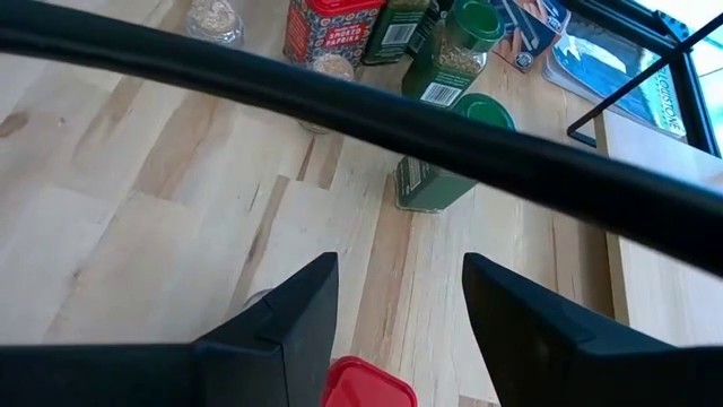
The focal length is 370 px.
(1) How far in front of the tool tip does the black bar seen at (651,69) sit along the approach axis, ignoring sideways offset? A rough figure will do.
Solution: ~26 centimetres
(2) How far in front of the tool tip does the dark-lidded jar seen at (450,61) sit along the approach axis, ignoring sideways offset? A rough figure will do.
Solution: ~20 centimetres
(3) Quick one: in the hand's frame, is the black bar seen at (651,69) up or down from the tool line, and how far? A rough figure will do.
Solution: Up 6 centimetres
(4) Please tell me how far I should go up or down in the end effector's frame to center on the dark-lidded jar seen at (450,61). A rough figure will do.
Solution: Up 6 centimetres
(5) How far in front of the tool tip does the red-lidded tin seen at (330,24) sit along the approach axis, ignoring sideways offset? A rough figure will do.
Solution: ~21 centimetres
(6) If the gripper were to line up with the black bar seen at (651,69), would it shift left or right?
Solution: Right
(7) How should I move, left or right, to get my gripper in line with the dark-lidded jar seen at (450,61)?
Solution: Right
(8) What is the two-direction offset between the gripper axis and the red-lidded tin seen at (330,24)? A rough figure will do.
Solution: Left 4 centimetres and up 9 centimetres
